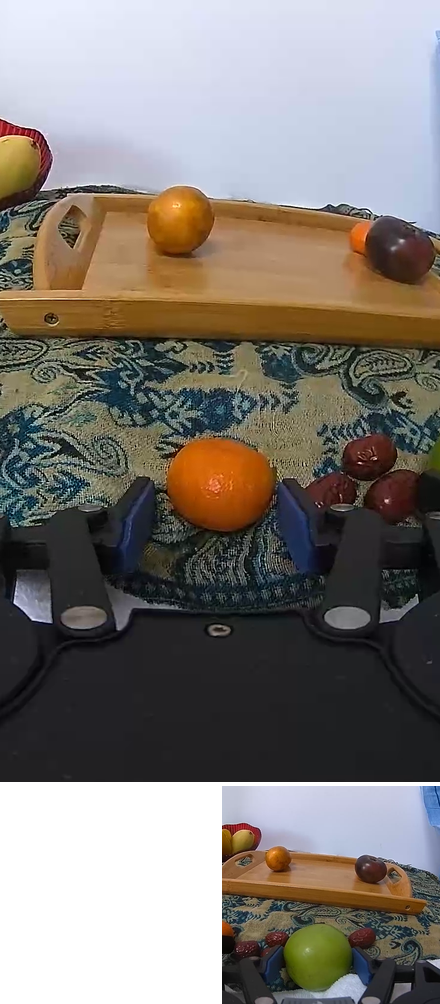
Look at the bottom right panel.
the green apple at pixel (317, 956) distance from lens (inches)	4.4
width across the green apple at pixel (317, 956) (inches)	1.9
